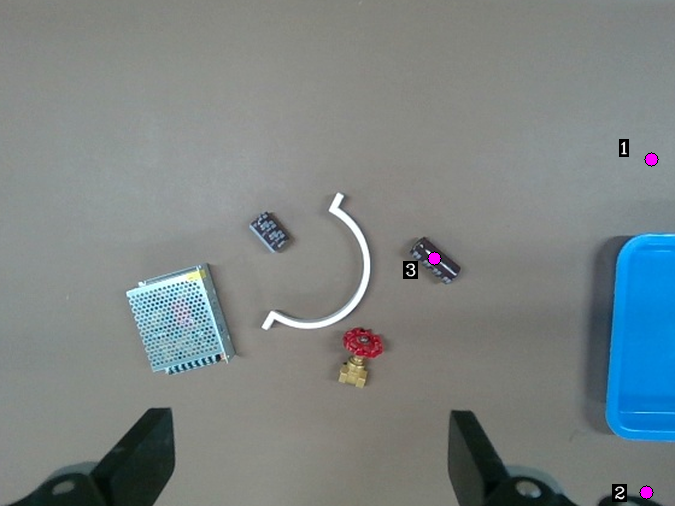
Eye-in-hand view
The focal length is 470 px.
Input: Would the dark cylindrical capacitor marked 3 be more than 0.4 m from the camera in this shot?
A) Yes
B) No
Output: A
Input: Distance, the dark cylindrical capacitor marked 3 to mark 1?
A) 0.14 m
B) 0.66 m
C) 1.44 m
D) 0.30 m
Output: D
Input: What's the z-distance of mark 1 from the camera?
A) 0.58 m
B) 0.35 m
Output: A
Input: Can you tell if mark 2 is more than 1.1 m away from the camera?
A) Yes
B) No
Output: B
